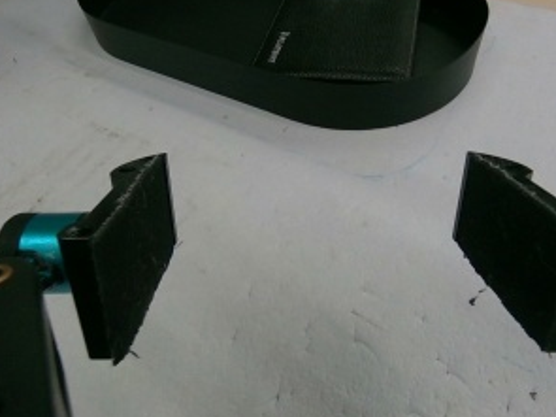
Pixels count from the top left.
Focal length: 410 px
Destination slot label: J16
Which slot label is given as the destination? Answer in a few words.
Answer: J16
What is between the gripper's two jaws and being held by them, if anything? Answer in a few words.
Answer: nothing
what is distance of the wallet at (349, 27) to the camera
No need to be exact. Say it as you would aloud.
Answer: Ten inches.
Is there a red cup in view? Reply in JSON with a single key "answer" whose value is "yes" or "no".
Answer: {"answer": "no"}
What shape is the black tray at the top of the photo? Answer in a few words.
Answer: oval with rounded ends
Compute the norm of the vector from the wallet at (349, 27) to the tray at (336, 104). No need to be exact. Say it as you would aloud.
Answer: Three inches.
